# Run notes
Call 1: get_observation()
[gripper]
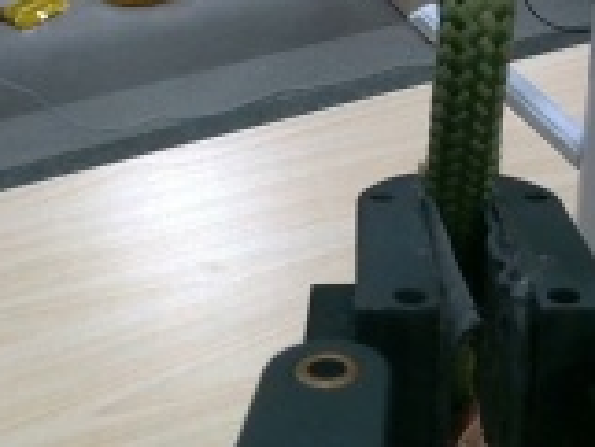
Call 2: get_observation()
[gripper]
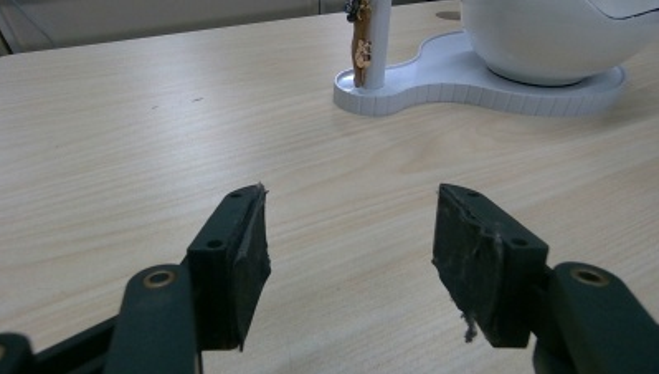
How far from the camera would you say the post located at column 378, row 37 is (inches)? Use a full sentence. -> In camera coordinates, the post located at column 378, row 37 has a depth of 9.8 in.
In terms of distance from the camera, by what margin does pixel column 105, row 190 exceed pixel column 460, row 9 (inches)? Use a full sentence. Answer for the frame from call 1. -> Taking pixel column 460, row 9 as the reference, pixel column 105, row 190 is farther away by 13.1 in.
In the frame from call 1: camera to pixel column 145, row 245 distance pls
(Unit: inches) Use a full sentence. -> The camera sees pixel column 145, row 245 at a depth of 15.2 in.
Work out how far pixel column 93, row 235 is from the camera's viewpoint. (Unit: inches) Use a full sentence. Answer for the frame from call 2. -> Seen from the camera, pixel column 93, row 235 lies at a depth of 6.6 in.
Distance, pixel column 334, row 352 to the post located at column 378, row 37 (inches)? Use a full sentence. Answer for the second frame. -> In the real scene, pixel column 334, row 352 and the post located at column 378, row 37 are separated by 8.1 in, point to point.
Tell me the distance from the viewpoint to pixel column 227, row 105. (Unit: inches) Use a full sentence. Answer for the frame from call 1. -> The depth at pixel column 227, row 105 is 65.1 in.
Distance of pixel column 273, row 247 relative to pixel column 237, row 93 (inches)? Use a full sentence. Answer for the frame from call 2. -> The direct distance between pixel column 237, row 93 and pixel column 273, row 247 works out to 6.8 in.
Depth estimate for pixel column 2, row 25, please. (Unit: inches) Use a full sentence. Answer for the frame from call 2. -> The camera's distance to pixel column 2, row 25 comes out to 44.6 in.
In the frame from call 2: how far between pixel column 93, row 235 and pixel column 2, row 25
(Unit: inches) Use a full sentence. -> Measured in 3D, the distance from pixel column 93, row 235 to pixel column 2, row 25 is 57.3 in.
